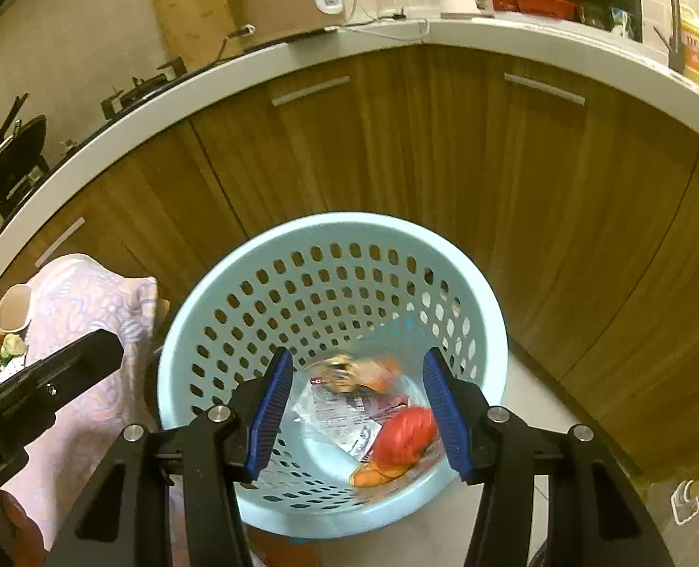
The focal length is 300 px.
In this photo, of pixel (238, 152) and the red bag at (406, 438), the one closer to the camera is the red bag at (406, 438).
From the lens, pixel (411, 210) is about 724 millimeters away.
From where the picture was taken, pixel (391, 410) is about 332 millimeters away.
